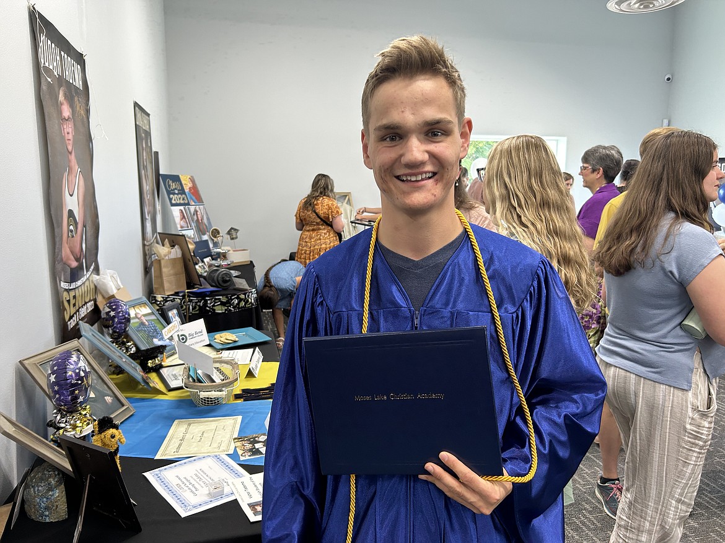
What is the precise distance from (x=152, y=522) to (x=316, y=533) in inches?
18.6

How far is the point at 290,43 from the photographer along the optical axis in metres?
6.68

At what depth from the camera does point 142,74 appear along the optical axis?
4.26 meters

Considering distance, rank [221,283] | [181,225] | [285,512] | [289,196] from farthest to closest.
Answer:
1. [289,196]
2. [181,225]
3. [221,283]
4. [285,512]

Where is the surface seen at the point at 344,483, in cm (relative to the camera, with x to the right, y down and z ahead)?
(-3, 40, 99)

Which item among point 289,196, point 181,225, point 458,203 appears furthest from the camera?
point 289,196

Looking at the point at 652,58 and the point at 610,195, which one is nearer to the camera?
the point at 610,195

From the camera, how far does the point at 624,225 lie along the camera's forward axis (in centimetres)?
199

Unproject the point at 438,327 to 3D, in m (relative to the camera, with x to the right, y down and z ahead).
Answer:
(0.14, 0.10, 0.97)

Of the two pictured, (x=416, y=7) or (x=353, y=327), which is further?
(x=416, y=7)

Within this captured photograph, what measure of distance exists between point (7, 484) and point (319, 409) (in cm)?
110

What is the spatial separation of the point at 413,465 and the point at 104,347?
58.2 inches

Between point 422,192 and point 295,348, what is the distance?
1.31 feet

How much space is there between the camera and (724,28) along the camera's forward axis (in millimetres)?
6941

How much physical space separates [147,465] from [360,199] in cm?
591

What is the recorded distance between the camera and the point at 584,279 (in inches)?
76.0

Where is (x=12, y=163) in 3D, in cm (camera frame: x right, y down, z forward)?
(-100, -31, 152)

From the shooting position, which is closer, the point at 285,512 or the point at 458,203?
the point at 285,512

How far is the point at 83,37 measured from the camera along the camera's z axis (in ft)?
7.77

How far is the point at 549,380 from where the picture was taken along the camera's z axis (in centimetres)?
100

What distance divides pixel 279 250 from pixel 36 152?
17.3 feet

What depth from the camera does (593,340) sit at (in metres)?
3.00

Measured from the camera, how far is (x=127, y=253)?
3234 millimetres
